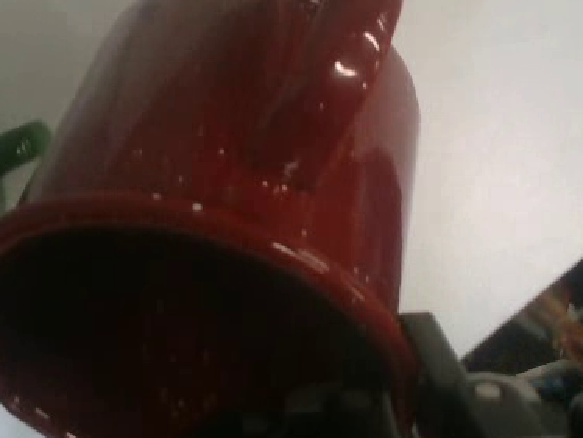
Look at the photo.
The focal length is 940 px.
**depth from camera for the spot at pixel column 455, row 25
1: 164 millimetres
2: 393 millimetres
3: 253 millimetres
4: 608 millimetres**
2

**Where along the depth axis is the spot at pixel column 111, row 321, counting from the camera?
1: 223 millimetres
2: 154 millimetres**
1

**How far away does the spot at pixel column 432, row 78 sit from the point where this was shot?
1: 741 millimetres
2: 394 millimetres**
2

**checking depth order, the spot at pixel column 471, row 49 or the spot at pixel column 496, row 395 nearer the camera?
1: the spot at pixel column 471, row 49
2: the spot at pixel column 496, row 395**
2

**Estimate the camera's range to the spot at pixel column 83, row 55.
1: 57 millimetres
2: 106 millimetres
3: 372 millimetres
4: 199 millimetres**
3

